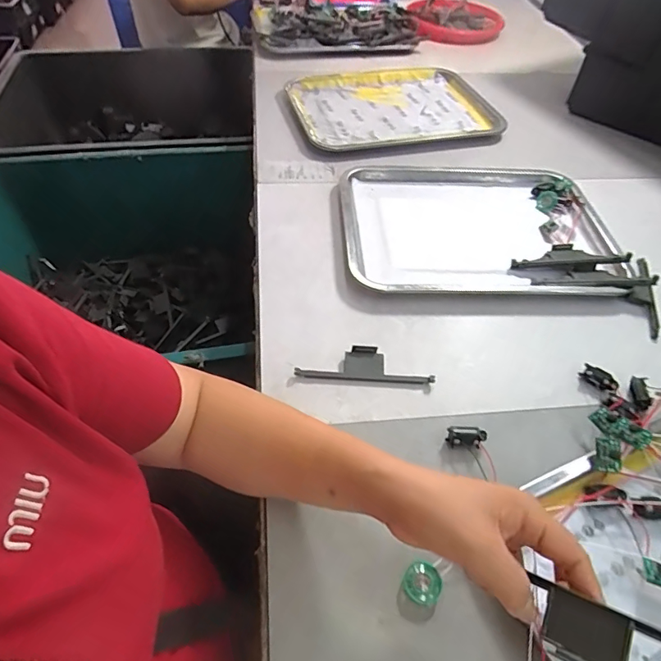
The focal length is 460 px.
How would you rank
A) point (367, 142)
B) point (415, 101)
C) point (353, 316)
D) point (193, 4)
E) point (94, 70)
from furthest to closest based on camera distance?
point (94, 70)
point (193, 4)
point (415, 101)
point (367, 142)
point (353, 316)

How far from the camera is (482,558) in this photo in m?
0.244

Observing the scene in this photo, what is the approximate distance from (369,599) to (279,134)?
0.709 metres

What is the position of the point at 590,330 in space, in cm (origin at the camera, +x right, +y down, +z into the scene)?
(29.8, 0.0, 52.2)

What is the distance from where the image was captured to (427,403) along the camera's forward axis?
1.468 ft

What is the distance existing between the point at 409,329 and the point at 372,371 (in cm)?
7.6

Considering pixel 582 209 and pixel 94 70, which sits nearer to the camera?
pixel 582 209

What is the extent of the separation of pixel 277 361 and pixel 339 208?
260mm

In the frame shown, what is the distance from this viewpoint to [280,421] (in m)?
0.347

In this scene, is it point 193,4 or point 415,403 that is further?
point 193,4

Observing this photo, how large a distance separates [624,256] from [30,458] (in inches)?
24.63

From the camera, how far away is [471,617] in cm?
33.0

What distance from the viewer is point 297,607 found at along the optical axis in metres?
0.334

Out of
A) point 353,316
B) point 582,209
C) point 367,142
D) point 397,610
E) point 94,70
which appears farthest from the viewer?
point 94,70

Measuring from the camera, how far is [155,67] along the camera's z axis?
117.8cm

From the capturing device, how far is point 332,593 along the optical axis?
1.119 ft

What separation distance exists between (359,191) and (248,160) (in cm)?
31.6

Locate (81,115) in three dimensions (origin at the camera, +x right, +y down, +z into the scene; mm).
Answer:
(-666, -576, 1223)

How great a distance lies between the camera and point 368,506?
0.975 feet

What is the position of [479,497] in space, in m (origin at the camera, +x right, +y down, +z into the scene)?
(0.086, 0.097, 0.265)

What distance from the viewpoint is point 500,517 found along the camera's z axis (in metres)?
0.259

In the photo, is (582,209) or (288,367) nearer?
(288,367)

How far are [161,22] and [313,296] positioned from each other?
3.469 ft
